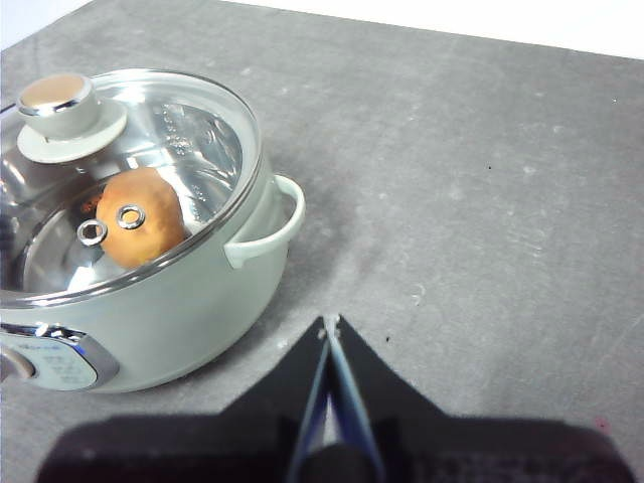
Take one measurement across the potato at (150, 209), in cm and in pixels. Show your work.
Physical size ≈ 5.8 cm
Edges: (107, 231), (177, 196)
Apparent size = √((177 − 107)² + (231 − 196)²) = 78 px
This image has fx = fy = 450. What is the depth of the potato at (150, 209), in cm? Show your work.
Distance = focal length × physical size ÷ apparent size = 450 × 5.8 ÷ 78 = 33.5 cm
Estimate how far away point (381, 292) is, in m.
0.399
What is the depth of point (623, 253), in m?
0.406
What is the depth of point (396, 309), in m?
0.387
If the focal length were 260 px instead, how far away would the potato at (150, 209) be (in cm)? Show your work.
Distance = focal length × physical size ÷ apparent size = 260 × 5.8 ÷ 78 = 19.3 cm
